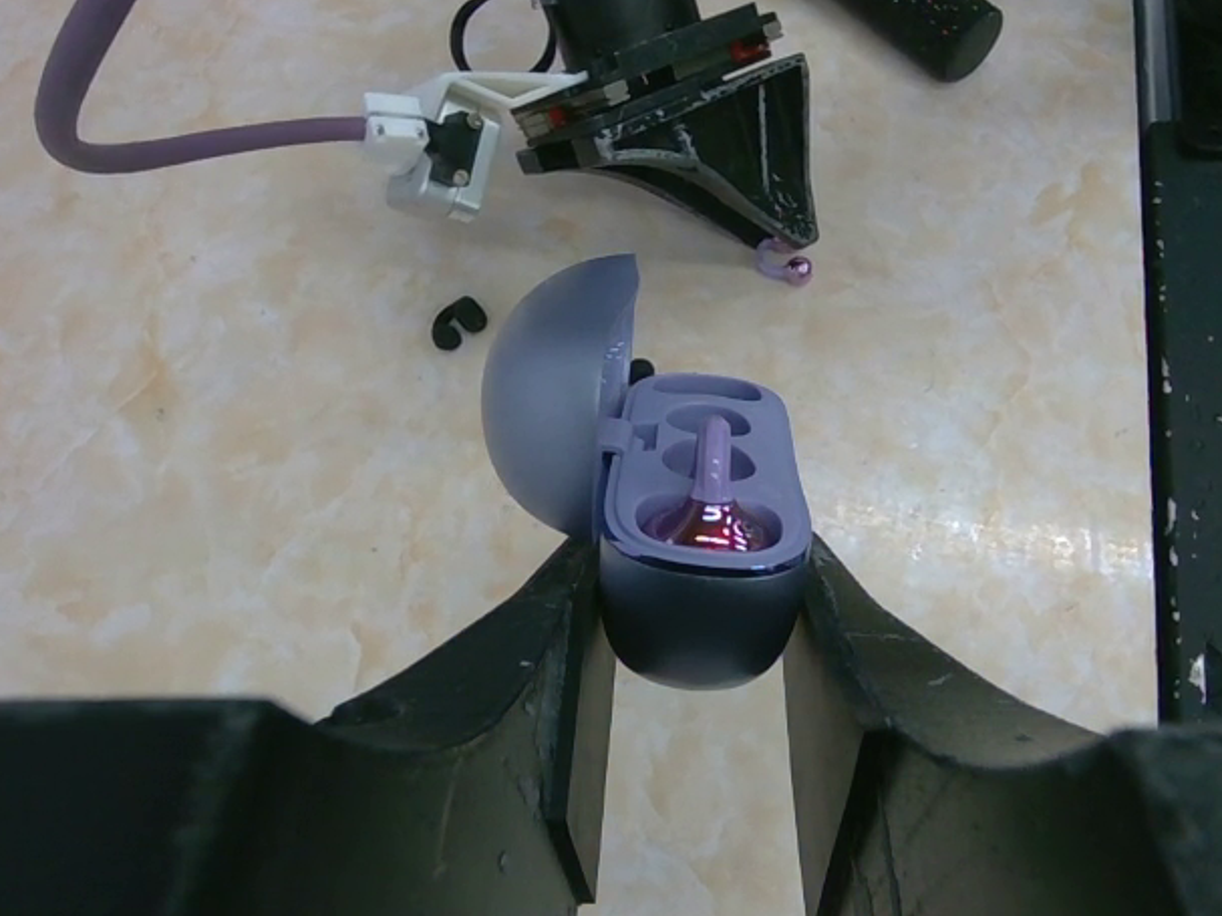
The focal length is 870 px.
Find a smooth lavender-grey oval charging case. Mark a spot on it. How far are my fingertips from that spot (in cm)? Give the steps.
Where the fingertips would meet: pixel (696, 554), depth ≈ 14.9 cm
Smooth lavender-grey oval charging case: pixel (590, 435), depth ≈ 10.7 cm
Ahead = object depth − fingertip depth = 10.7 − 14.9 = -4.2 cm
Right of the fingertips ≈ -1.3 cm
Down from the fingertips ≈ -2.0 cm
Total distance = √(ahead² + right² + down²) = √((-4.2)² + (-1.3)² + (-2.0)²) = 4.8 cm
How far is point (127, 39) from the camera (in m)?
0.504
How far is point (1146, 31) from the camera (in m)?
0.459
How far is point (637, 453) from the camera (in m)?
0.116
